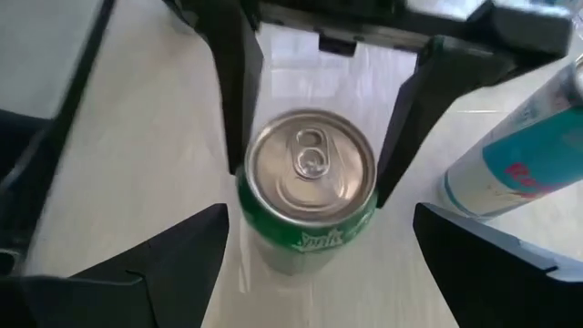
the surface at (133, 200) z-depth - 23.8 centimeters.
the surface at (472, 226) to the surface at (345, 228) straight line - 4.6 centimeters.
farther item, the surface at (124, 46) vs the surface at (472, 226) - The surface at (124, 46).
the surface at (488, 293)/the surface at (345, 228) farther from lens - The surface at (345, 228).
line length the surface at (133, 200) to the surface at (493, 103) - 35.5 centimeters.
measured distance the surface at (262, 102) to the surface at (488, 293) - 25.0 centimeters.
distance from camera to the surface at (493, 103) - 30.4 centimeters.
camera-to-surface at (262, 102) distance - 28.9 centimeters.
